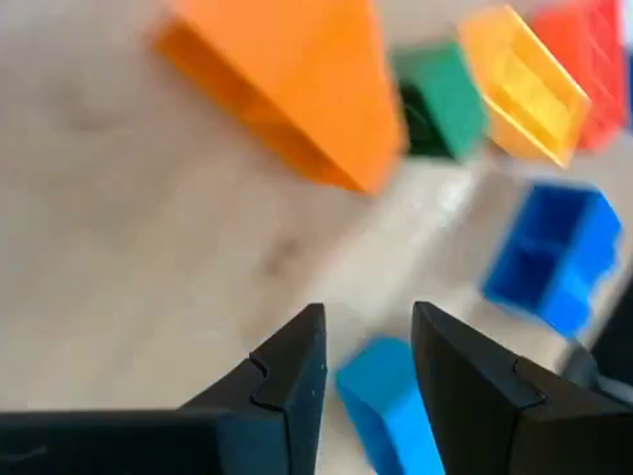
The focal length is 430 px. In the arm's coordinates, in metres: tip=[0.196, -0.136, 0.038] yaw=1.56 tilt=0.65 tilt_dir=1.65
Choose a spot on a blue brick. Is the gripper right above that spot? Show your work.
Blue brick: at (383, 397)
Spot straight below the gripper: (285, 273)
Error right in the image ≈ 0.022 m
Error up in the image ≈ -0.043 m
Image right, in the arm's axes = (cos(yaw), sin(yaw)) = (cos(1.56), sin(1.56)) = (0.011, 1.000)
Image up, in the arm's axes = (-sin(yaw), cos(yaw)) = (-1.000, 0.011)
Move = error right · image right + error up · image up = 0.022 · (0.011, 1.000) + (-0.043) · (-1.000, 0.011) = (0.043, 0.022) m
Goal = tip + move = (0.196, -0.136) + (0.043, 0.022) = (0.239, -0.114) m
Distance to move = √(0.043² + 0.022²) = 0.048 m
Lined up (within 0.02 m)? 0.048 ≥ 0.02, so no
